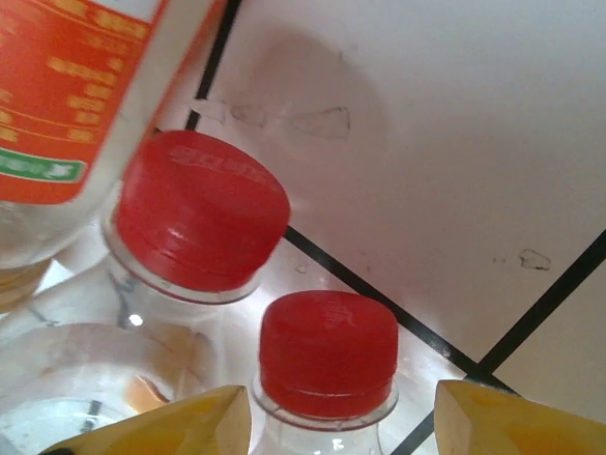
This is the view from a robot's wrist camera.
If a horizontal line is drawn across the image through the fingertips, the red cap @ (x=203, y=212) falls above it.
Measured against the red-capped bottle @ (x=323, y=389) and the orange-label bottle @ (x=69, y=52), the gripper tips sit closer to the red-capped bottle.
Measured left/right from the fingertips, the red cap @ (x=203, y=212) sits 2 centimetres left.
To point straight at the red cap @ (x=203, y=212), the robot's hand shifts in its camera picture up.
